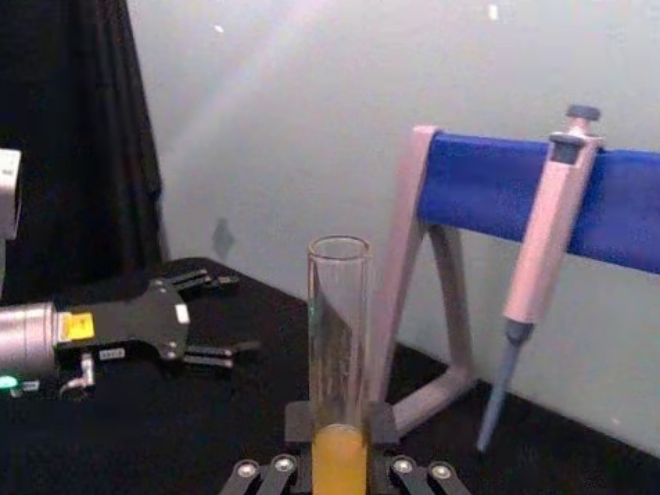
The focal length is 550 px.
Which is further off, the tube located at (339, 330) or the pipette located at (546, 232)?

the pipette

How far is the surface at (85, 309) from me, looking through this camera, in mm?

418 millimetres

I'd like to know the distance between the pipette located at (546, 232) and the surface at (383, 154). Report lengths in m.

0.308 metres

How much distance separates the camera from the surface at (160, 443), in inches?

19.1 inches

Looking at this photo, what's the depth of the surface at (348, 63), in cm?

61.6 centimetres

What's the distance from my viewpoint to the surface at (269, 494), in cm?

12.4 centimetres

